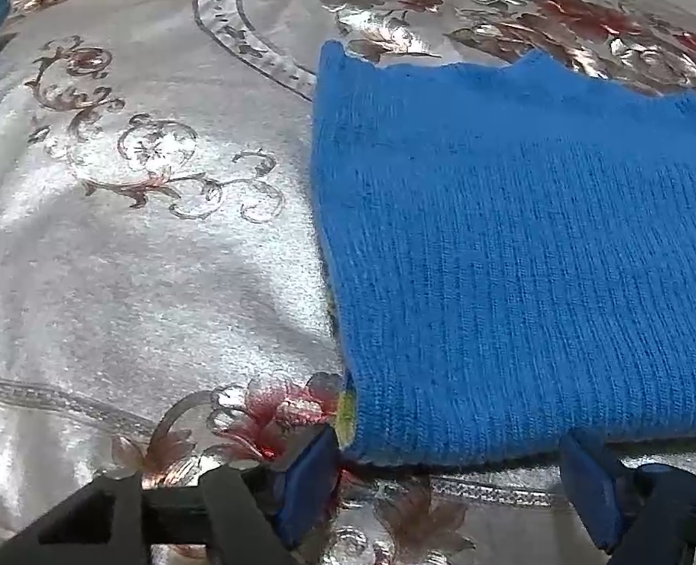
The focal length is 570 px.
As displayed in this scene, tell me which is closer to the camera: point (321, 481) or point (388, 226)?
point (321, 481)

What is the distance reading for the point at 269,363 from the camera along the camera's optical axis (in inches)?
7.28

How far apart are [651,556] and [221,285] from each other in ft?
0.558

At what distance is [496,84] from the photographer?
11.73 inches

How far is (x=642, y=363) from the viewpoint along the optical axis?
0.167 metres

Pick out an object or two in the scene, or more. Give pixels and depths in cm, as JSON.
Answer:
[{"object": "bright blue knitted garment", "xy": [585, 265], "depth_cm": 19.8}, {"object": "shiny floral bedspread", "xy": [127, 234], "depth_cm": 21.7}]

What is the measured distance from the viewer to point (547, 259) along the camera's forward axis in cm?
20.0

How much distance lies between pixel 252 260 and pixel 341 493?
0.097 meters

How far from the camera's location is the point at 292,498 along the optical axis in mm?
108

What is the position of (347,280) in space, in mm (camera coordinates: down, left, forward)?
(-1, 0, 180)

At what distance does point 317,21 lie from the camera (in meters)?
0.347

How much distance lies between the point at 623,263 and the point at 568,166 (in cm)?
5.5

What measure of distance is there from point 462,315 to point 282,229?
0.084m

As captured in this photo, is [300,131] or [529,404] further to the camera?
[300,131]

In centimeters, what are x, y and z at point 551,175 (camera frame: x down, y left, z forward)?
(-4.6, -8.4, 22.7)

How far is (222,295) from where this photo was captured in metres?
0.202

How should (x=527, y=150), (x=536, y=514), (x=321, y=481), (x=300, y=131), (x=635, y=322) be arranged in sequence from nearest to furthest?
(x=321, y=481) → (x=536, y=514) → (x=635, y=322) → (x=527, y=150) → (x=300, y=131)

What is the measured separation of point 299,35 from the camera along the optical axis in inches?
13.21
